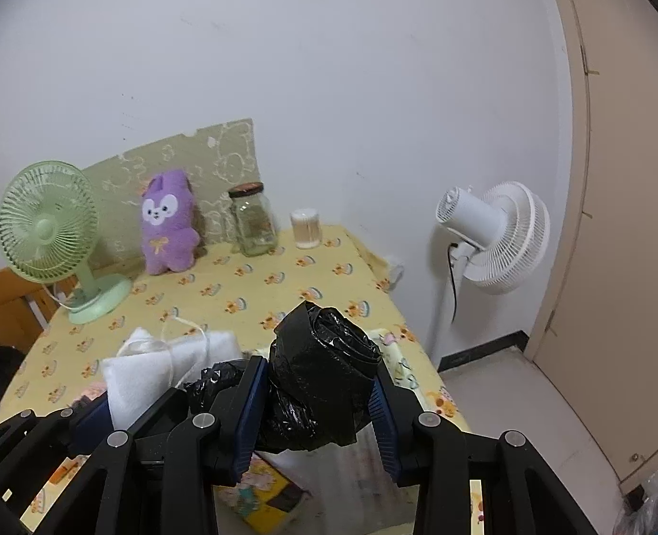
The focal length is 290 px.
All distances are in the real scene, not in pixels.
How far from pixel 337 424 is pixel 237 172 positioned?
2.079 feet

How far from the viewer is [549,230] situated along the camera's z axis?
1.701ft

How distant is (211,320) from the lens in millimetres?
415

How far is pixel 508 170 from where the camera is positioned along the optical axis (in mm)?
759

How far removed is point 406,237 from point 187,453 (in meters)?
0.788

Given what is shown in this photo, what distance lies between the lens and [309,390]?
0.096 meters

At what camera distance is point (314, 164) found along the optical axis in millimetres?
657

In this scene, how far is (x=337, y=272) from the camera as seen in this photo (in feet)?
1.658

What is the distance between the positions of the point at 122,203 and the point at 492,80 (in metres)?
1.039

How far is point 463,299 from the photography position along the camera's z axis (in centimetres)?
96.4

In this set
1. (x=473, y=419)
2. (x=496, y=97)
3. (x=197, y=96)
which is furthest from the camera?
(x=473, y=419)

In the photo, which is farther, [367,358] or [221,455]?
[367,358]

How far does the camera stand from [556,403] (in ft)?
2.853

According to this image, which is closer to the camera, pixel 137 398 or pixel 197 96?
pixel 137 398

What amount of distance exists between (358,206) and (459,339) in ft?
2.332

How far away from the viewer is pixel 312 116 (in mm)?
604

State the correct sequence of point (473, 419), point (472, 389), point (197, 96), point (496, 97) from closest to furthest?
point (197, 96), point (496, 97), point (473, 419), point (472, 389)

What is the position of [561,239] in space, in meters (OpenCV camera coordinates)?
(0.897, -0.128, 0.870)

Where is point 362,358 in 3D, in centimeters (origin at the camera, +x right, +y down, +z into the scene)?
(1.2, 3.1, 9.7)

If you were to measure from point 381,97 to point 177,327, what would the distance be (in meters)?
0.647

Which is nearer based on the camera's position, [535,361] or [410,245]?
[410,245]

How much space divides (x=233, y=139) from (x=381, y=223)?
0.422m

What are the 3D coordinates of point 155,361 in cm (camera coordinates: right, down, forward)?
(-8.2, 4.3, 11.6)
